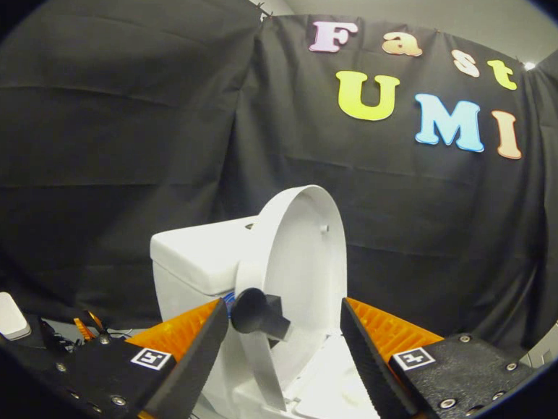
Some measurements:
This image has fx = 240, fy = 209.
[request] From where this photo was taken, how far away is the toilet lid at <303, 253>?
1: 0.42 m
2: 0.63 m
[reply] 1
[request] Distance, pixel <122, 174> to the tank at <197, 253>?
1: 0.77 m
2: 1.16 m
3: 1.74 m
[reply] 1
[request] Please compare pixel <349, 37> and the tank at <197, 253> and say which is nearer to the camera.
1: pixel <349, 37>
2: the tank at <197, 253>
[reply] 2
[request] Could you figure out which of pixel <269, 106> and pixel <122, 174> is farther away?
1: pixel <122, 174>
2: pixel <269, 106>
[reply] 2
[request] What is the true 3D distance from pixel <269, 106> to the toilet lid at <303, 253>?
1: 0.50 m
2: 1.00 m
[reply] 2
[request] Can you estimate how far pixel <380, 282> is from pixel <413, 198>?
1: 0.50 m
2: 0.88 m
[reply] 1
